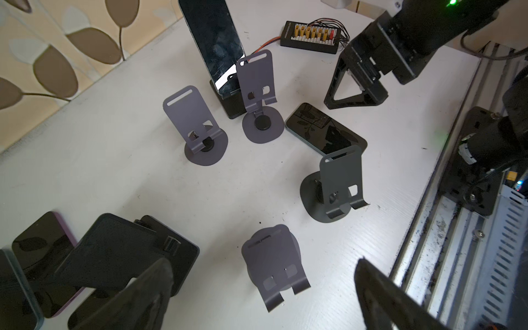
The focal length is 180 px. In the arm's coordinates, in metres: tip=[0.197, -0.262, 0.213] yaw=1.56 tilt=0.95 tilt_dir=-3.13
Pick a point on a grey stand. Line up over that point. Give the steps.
Grey stand: pixel (274, 263)
Where the gripper would land: (267, 266)
Gap right in the picture: about 0.008 m
Gap up in the picture: about 0.003 m
Picture right, in the arm's axes = (cos(yaw), sin(yaw)) = (cos(1.56), sin(1.56)) = (0.011, 1.000)
Picture up, in the arm's axes = (-sin(yaw), cos(yaw)) = (-1.000, 0.011)
Move = gap right * picture right + gap up * picture up = 0.008 * (0.011, 1.000) + 0.003 * (-1.000, 0.011) = (-0.003, 0.008) m
New position = tip + move = (0.197, -0.262) + (-0.003, 0.008) = (0.194, -0.254) m
Length of the move = sqrt((-0.003)^2 + 0.008^2) = 0.009 m
Lined up already (within 0.02 m)? 0.009 < 0.02, so yes
